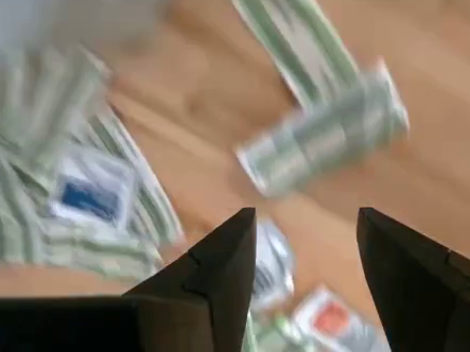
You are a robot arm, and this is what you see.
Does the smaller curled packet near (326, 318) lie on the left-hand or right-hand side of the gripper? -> right
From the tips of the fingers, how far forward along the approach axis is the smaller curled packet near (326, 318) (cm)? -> 6.8 centimeters
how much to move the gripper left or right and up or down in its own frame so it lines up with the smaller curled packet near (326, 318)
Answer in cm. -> right: 1.8 centimeters, then down: 10.9 centimeters
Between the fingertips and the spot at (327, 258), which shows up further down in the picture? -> the spot at (327, 258)
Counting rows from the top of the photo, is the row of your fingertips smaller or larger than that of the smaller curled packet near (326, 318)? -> smaller
